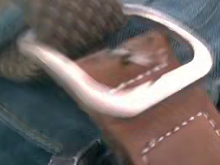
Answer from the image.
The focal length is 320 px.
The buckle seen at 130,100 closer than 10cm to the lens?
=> Yes
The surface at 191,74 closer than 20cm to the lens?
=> Yes
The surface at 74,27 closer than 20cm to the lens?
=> Yes
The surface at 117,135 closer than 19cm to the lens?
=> Yes
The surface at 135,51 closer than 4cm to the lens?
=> No
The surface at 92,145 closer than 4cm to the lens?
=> No
